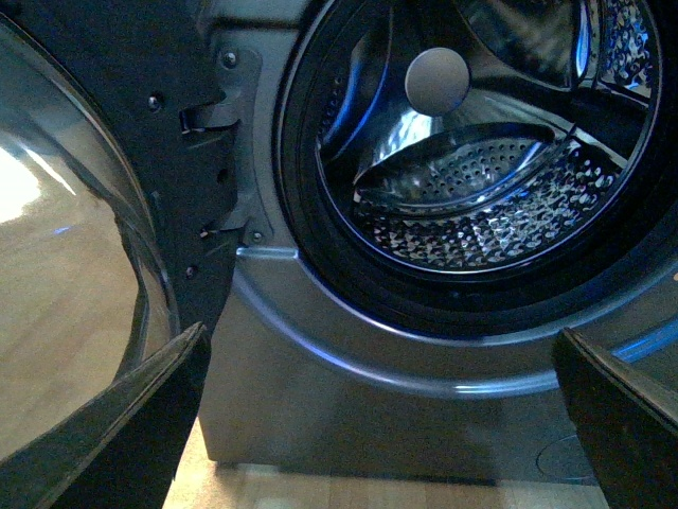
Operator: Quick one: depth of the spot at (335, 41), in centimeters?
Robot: 30.3 centimeters
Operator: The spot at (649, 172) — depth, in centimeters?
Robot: 40.5 centimeters
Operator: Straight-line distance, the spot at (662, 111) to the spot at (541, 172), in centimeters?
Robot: 26.5 centimeters
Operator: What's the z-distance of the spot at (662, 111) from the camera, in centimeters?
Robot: 37.5 centimeters
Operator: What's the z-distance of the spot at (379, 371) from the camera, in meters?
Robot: 0.477 meters
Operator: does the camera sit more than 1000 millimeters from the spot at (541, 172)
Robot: Nope
